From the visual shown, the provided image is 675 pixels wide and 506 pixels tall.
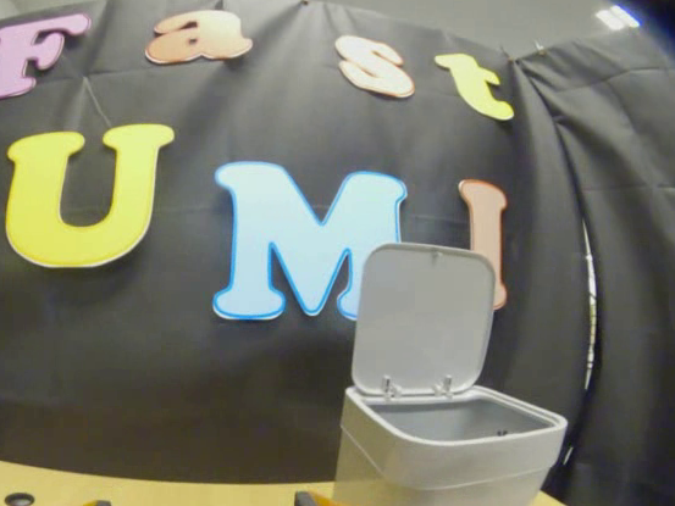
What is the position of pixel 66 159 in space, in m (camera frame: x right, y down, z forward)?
(-0.504, -0.244, 0.621)

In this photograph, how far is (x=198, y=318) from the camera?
2.169ft

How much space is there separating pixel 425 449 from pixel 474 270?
317 millimetres

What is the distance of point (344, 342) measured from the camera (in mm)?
744

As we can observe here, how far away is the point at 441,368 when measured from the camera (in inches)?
20.85

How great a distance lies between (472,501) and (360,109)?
2.754ft

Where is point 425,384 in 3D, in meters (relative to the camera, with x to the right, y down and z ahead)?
(0.135, 0.200, 0.521)

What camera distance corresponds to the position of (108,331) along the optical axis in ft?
1.976

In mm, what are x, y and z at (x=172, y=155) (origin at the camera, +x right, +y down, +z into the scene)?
(-302, -230, 699)

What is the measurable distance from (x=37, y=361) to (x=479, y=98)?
4.331 ft

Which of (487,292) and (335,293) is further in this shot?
(335,293)

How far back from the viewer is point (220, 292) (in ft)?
2.238

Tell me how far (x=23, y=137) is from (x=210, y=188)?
0.439 metres

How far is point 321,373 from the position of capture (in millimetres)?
723

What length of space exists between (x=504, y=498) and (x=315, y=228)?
598 mm

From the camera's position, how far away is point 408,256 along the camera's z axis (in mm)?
515

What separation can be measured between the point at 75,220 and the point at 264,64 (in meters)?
0.575

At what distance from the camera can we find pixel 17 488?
405 millimetres

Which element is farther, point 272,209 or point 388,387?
point 272,209

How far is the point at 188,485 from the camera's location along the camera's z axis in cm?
60.0
